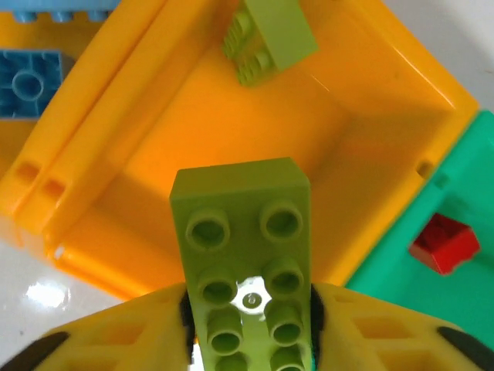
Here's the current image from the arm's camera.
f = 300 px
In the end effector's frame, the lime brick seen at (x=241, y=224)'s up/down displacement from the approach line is 3.1 cm up.
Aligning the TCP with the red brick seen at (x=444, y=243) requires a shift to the right.
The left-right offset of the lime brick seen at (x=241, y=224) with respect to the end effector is 0.3 cm to the left.
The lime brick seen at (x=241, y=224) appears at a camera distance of 7.4 cm.
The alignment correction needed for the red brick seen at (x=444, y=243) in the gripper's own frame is 12.3 cm to the right and 4.5 cm down.
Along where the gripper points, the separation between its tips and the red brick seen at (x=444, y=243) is 8.8 cm.
